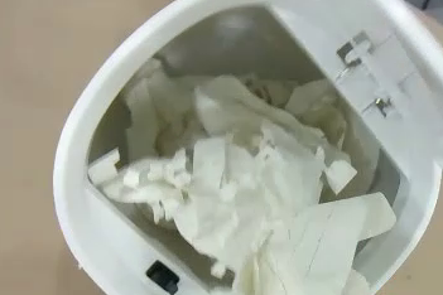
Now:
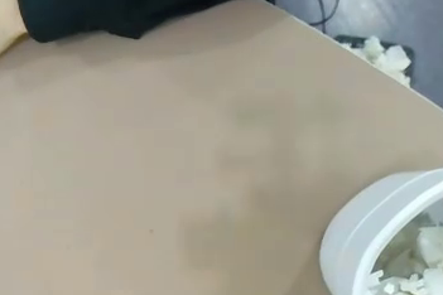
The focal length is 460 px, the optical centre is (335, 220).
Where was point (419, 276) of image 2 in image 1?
[186, 154]
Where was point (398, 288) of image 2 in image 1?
[145, 176]
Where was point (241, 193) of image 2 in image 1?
[2, 79]
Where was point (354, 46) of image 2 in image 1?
out of view
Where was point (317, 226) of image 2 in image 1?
hidden
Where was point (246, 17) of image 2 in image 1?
out of view
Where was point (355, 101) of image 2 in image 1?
out of view
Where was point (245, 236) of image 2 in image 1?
[14, 132]
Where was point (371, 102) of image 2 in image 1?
out of view
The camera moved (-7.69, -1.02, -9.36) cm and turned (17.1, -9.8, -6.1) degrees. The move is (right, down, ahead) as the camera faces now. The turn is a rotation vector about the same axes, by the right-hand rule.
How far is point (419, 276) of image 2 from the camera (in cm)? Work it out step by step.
Match in image 1: (186, 154)
Lens distortion: too large to triangulate
Depth by eye ≈ 27.2 cm
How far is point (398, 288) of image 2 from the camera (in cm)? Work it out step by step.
Match in image 1: (145, 176)
Lens distortion: too large to triangulate
Depth by eye ≈ 25.7 cm
